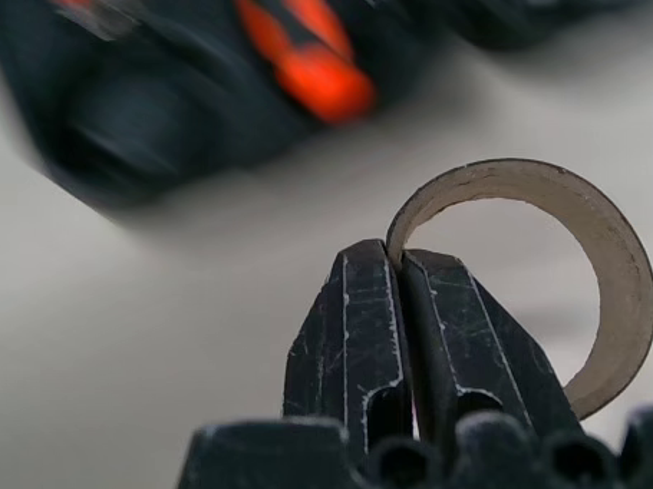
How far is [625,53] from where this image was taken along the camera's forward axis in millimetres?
211

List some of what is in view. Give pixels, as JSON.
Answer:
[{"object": "brownish tape ring", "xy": [550, 268]}]

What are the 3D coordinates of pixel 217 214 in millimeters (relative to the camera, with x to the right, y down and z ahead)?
(-35, -10, 187)

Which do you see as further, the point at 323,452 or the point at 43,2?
the point at 43,2

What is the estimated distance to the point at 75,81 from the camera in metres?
0.19

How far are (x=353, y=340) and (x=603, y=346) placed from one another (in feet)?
0.19

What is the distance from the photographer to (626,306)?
0.10 m

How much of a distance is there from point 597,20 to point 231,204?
158 mm

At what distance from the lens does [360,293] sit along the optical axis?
0.08 meters

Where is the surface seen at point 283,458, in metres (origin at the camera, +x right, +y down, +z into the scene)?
(-0.004, 0.022, 0.057)

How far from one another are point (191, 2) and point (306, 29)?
0.139 feet

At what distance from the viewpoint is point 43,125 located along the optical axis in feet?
0.58

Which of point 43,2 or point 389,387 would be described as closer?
point 389,387

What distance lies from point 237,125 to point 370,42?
57mm

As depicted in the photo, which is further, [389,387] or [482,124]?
[482,124]

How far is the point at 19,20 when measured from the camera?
19.2 cm

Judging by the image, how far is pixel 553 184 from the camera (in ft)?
0.34

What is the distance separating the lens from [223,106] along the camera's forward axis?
0.18 m
